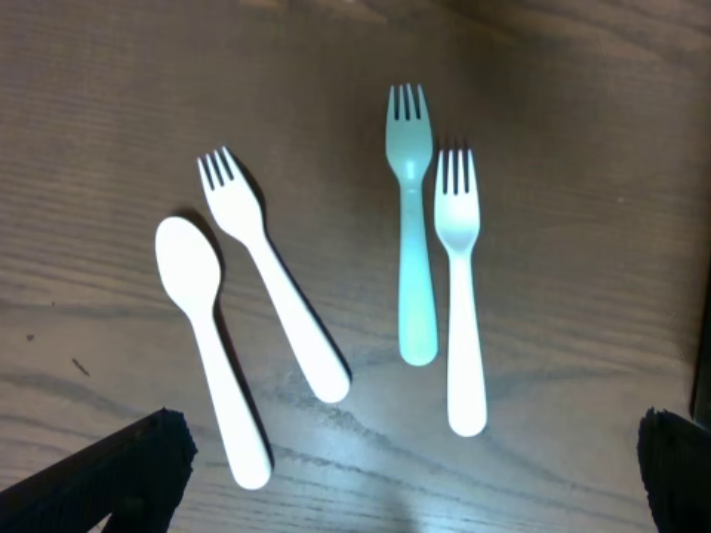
If this photo were flipped horizontally, would the white spoon seen at (190, 268) appear on the left or right side of the gripper? Right.
Someone who gets it right says the white spoon seen at (190, 268) is on which side of the gripper in the camera view, left or right? Left.
Measuring in pixels up from the bottom edge of the photo, is the white spoon seen at (190, 268) at a lesser height than the white fork seen at (456, 187)? Yes.
After rotating the image 180 degrees, would the white spoon seen at (190, 268) be shown higher than the white fork seen at (456, 187)? Yes.
